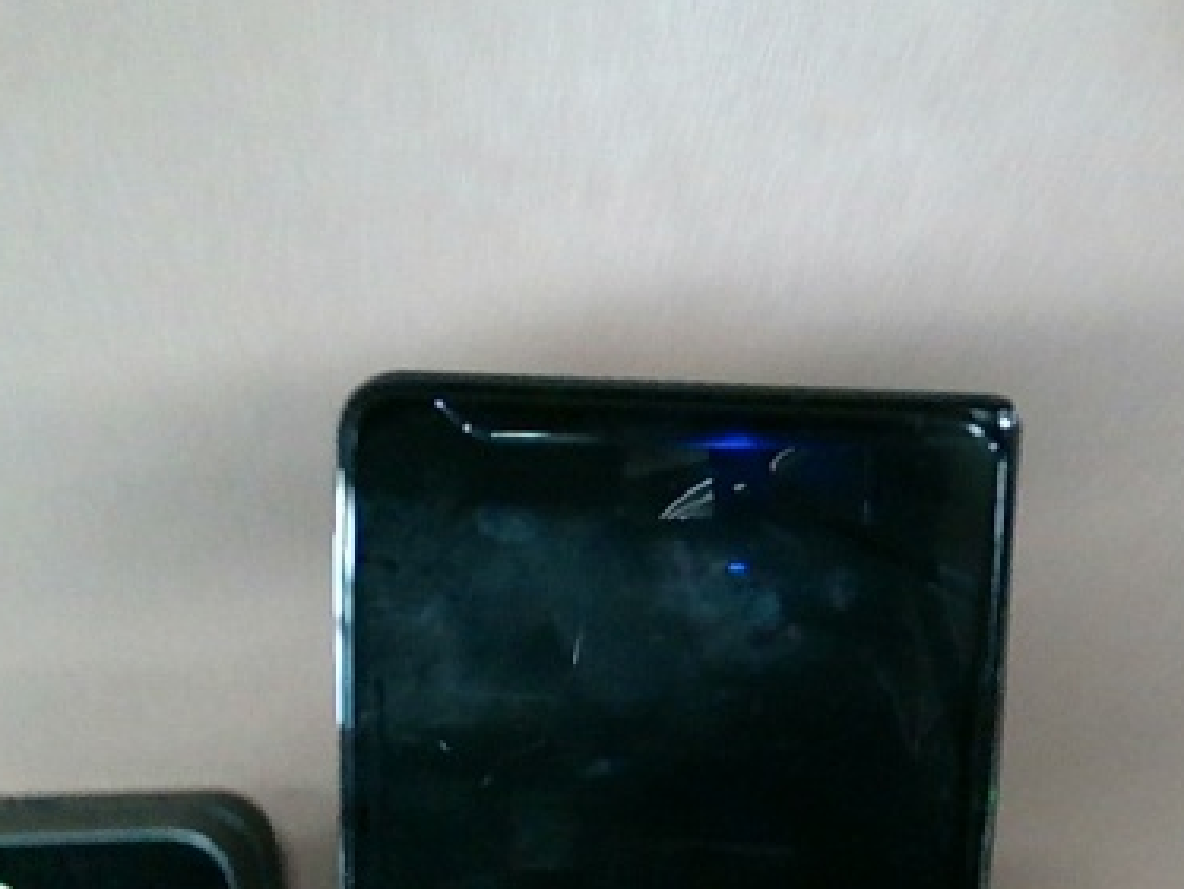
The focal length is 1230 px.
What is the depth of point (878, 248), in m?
0.175
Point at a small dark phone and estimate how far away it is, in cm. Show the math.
Pixel: (672, 634)
Edge pixels: (343, 836), (989, 836)
Apparent size = 989 − 343 = 646 px
Real size ≈ 6.5 cm
Distance = focal length × real size ÷ apparent size = 1230 × 6.5 ÷ 646 = 12.4 cm
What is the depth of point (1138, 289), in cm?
17.6
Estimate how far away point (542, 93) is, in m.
0.169
